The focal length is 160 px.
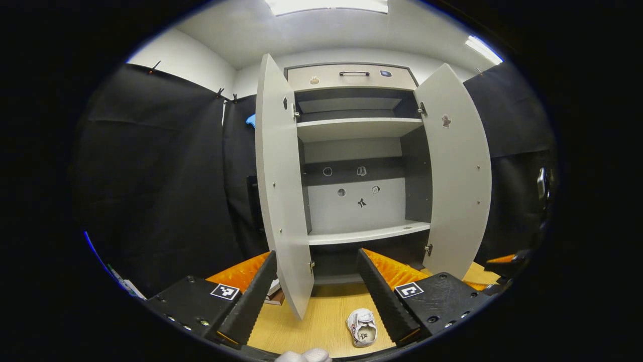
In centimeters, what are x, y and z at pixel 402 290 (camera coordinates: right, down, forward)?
(4.8, 7.1, 6.3)

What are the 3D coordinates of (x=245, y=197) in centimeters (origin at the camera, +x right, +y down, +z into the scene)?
(-47.4, 10.4, 93.6)

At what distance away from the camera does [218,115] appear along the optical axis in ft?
2.70

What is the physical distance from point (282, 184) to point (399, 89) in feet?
1.84

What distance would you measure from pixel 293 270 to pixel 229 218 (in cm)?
76.5

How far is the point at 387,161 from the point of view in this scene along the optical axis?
28.46 inches

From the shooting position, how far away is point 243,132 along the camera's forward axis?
94.0 centimetres

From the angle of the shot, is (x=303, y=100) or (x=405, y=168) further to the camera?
(x=405, y=168)

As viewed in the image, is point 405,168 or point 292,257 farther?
point 405,168

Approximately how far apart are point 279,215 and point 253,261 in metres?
0.16

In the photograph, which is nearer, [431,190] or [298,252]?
[298,252]

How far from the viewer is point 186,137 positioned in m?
0.60

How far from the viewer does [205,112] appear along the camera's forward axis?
0.71 m

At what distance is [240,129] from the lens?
93.6cm

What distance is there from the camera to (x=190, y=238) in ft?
1.87

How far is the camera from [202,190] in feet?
2.32

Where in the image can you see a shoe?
(362,327)

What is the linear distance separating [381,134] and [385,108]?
17.5 centimetres
